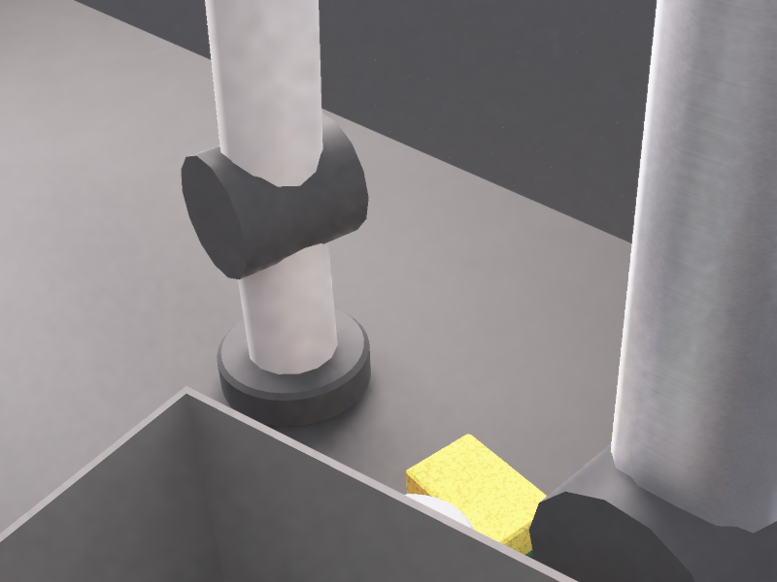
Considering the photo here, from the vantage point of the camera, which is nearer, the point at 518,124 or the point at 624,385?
the point at 624,385

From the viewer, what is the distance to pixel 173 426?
0.539 m

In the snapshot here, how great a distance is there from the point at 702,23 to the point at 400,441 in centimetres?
50.9

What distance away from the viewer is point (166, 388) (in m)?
0.878

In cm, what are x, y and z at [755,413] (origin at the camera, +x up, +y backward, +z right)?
(-5.1, -44.4, 15.2)

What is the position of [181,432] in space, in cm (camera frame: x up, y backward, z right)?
(-7.2, -54.6, -10.5)

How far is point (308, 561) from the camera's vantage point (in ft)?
1.814

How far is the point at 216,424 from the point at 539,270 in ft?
1.687

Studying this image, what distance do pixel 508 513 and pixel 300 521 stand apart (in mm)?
213

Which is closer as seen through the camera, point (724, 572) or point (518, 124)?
point (724, 572)

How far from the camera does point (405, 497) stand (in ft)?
1.563

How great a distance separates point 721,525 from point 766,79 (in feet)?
0.711

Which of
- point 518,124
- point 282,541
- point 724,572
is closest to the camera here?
point 724,572

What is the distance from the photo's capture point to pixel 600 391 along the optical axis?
0.853 m

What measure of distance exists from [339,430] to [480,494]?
0.490ft

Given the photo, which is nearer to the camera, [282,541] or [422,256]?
[282,541]

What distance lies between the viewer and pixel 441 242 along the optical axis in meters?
1.035

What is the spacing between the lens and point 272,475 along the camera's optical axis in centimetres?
53.0

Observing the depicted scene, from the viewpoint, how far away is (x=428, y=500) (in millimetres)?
601

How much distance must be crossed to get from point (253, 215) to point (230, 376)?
16.7cm

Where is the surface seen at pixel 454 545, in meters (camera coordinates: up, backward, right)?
(-0.111, -0.468, 0.029)

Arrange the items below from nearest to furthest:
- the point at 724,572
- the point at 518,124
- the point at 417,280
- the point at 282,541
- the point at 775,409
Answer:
the point at 775,409
the point at 724,572
the point at 282,541
the point at 417,280
the point at 518,124

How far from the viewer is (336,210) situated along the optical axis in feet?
2.481
